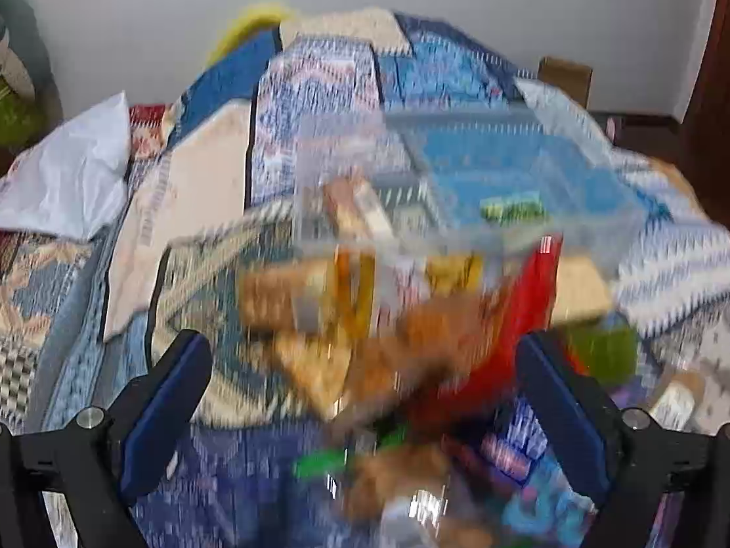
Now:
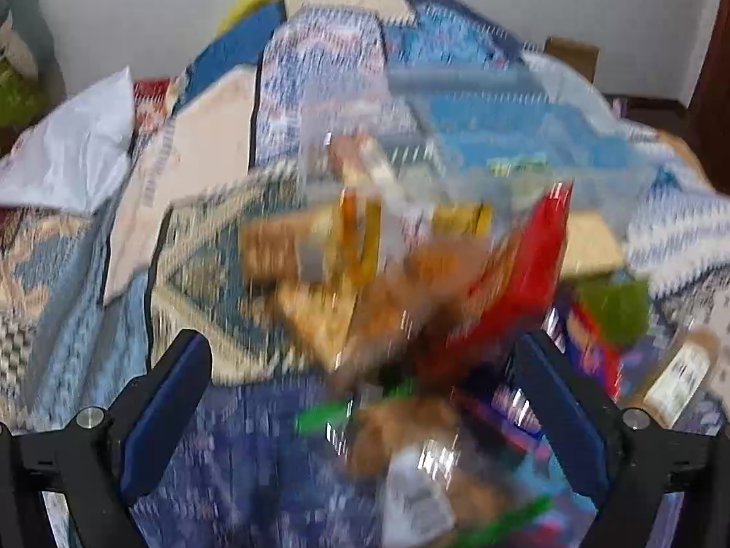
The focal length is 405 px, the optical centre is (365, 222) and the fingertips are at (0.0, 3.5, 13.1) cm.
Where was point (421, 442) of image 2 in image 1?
[412, 492]
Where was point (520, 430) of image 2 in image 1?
[507, 477]
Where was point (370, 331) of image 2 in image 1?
[364, 388]
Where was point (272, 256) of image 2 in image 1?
[269, 307]
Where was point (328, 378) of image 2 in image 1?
[325, 425]
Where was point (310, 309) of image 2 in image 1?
[307, 359]
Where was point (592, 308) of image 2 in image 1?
[581, 352]
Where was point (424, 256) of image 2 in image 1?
[417, 316]
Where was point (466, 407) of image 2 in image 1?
[456, 455]
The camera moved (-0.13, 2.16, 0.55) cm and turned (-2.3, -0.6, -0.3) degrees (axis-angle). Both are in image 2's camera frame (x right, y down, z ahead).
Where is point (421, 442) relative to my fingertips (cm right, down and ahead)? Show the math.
Match in image 1: (412, 492)
Lens distortion: too large to triangulate
Estimated depth ≈ 13.9 cm
Right of the camera ≈ 2.1 cm
Down from the camera ≈ 8.5 cm
From the fingertips = (right, down, depth) − fingertips = (2.1, 8.5, 13.9) − (0.0, 3.5, 13.1) = (2.1, 5.0, 0.8) cm
Would the fingertips close on that exact spot? no
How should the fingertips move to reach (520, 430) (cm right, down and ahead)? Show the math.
Match in image 1: (507, 477)
Lens distortion: too large to triangulate
Estimated depth ≈ 15.6 cm
Right of the camera ≈ 7.0 cm
Down from the camera ≈ 9.4 cm
From the fingertips = (right, down, depth) − fingertips = (7.0, 9.4, 15.6) − (0.0, 3.5, 13.1) = (7.0, 5.9, 2.5) cm
Would the fingertips close on that exact spot? no
